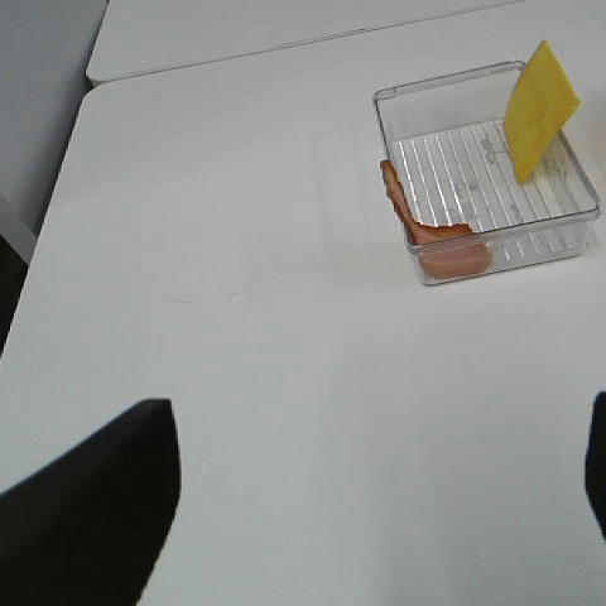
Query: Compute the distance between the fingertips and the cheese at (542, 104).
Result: 17 inches.
